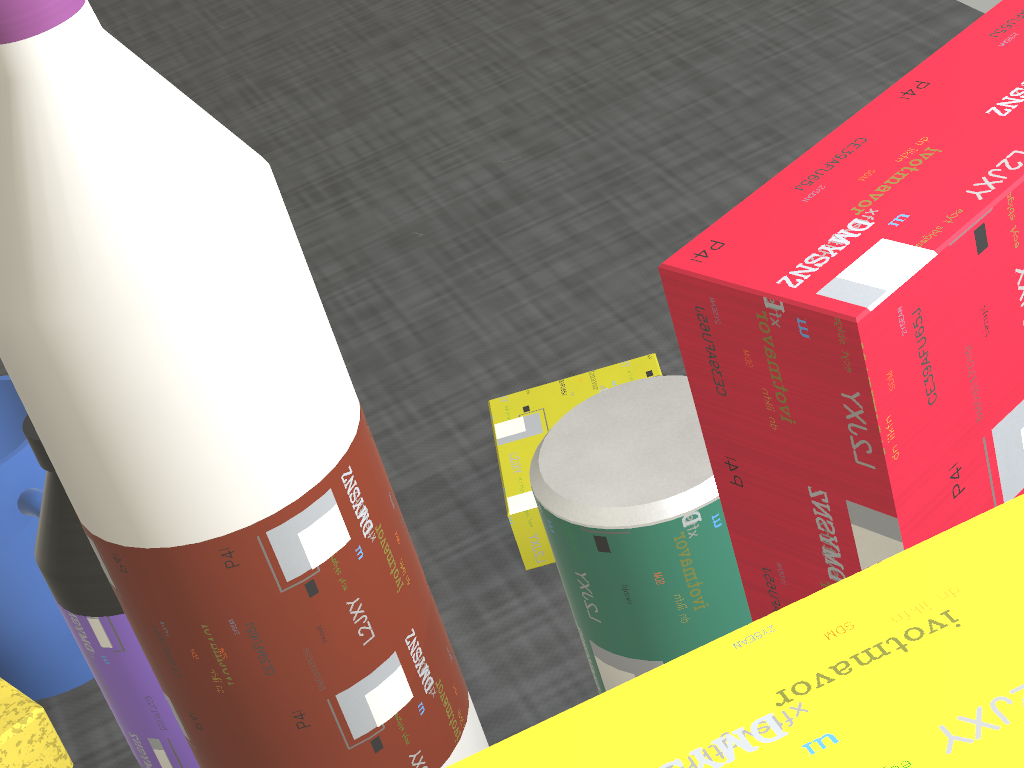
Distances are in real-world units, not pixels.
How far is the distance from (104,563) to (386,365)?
342 mm

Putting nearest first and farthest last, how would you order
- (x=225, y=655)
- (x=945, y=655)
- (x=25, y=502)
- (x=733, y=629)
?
(x=945, y=655)
(x=225, y=655)
(x=733, y=629)
(x=25, y=502)

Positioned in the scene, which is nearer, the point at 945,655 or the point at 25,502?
the point at 945,655

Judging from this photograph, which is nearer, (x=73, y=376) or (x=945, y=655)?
(x=945, y=655)

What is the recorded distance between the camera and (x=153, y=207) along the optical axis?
51.0 centimetres

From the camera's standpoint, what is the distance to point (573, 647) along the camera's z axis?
2.340 feet

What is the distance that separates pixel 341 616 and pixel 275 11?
0.807 metres

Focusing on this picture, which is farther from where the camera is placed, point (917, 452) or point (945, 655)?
point (917, 452)

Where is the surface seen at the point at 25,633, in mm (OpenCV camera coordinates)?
(-183, 94, 754)

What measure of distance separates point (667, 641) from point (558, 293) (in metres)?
0.332

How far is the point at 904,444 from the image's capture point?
0.465m

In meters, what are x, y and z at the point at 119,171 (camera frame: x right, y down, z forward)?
(-0.099, -0.054, 0.508)

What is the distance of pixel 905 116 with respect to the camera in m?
0.511

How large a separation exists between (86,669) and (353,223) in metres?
0.335

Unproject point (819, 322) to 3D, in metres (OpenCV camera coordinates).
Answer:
(0.069, -0.014, 0.451)

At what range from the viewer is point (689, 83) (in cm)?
106.2

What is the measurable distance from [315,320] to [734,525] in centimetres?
12.9

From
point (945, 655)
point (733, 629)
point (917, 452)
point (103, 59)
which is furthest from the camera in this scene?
point (733, 629)

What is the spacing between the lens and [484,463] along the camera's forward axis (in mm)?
822

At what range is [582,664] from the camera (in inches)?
27.73

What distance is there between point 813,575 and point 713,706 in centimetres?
25.6

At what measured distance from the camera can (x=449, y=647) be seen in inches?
24.91

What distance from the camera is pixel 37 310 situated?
51.3cm
